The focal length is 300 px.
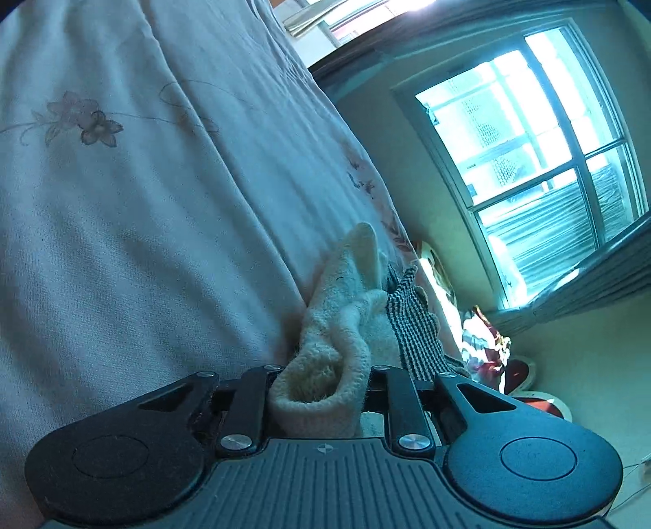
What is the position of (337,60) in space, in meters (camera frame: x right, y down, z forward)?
(0.069, -1.236, 1.366)

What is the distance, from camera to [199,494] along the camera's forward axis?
0.152 feet

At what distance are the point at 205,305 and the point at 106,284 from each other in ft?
0.14

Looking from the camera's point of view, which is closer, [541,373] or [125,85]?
[125,85]

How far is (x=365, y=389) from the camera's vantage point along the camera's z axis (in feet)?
0.31

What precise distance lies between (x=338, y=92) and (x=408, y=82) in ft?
1.38

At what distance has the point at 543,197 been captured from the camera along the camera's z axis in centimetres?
153.9

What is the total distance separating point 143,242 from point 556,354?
7.702 ft

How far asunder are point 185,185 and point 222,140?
5.2 centimetres

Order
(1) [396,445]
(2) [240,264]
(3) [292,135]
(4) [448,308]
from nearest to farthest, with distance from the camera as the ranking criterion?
1. (1) [396,445]
2. (2) [240,264]
3. (3) [292,135]
4. (4) [448,308]

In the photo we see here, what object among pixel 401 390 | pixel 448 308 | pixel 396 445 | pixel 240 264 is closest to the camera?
pixel 396 445

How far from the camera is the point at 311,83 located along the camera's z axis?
35.5 centimetres

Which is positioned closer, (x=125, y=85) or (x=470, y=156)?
(x=125, y=85)

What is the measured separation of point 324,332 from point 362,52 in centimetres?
172.4

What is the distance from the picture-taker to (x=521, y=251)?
1.76 meters

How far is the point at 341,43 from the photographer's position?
2536 mm

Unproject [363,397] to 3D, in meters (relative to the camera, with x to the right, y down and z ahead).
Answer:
(0.012, 0.037, 0.093)

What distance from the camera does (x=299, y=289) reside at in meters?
0.17

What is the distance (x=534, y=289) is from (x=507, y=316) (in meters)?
0.31

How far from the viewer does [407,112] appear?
1.52m

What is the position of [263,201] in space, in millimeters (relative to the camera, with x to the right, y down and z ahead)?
(-36, -48, 173)

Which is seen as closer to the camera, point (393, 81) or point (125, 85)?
point (125, 85)

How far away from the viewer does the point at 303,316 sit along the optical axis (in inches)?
6.43
